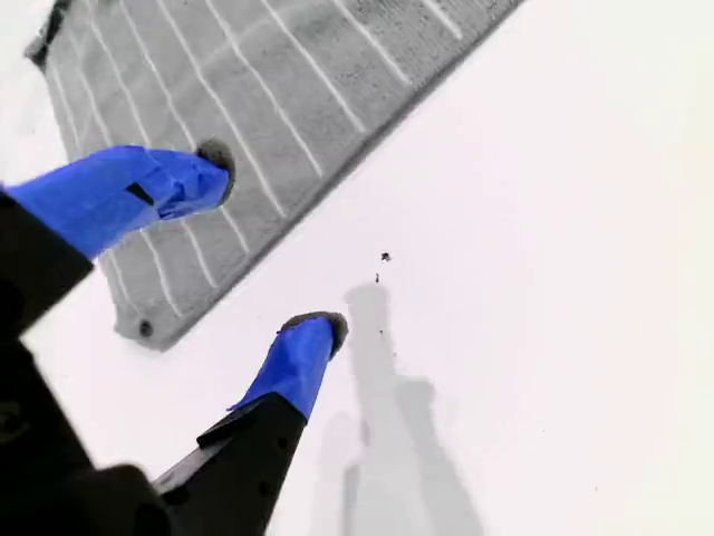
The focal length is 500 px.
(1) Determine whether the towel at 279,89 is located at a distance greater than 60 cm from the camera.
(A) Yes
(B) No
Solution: B
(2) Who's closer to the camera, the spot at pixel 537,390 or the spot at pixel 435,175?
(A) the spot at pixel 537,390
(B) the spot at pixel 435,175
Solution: A
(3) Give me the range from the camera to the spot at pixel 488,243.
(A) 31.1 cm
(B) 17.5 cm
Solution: B
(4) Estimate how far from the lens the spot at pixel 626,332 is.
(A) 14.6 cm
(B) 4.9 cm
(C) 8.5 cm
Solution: A
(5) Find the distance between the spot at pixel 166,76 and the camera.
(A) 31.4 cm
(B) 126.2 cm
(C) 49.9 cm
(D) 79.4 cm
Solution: A
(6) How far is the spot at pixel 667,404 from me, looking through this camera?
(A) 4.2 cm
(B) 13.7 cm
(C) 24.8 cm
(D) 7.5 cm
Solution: B
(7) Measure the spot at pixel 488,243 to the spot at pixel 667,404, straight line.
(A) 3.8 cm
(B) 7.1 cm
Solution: B
